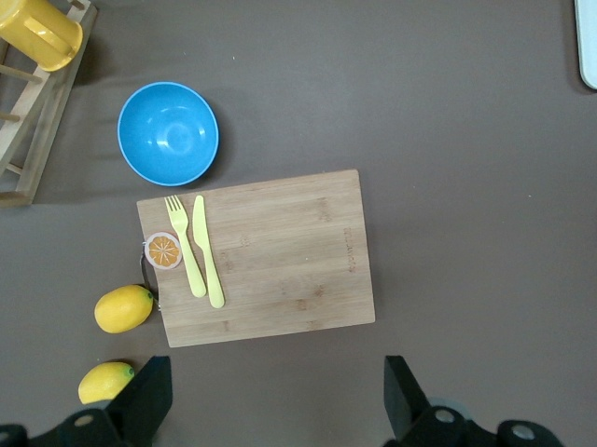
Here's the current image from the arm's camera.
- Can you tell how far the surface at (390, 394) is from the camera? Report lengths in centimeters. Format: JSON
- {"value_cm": 13.8}
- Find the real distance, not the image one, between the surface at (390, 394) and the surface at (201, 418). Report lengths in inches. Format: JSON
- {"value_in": 22.6}
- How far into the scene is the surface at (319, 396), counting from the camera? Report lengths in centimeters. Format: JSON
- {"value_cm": 59.8}
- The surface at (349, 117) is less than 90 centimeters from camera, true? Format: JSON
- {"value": true}
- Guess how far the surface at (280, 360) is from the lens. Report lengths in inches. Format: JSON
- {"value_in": 23.1}
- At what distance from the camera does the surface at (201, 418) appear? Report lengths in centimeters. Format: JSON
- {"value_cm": 60.7}
